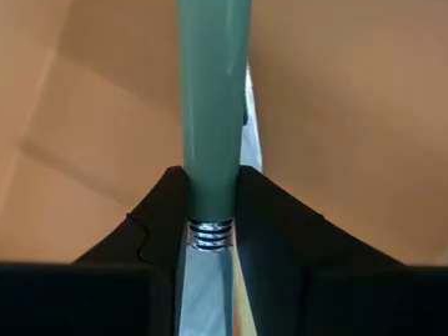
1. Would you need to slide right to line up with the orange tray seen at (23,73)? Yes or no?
no
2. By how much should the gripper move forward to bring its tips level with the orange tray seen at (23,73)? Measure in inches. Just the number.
1.8
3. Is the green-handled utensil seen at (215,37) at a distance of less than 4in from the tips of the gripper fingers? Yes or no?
yes
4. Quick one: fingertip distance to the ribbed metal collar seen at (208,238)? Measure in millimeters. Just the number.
17
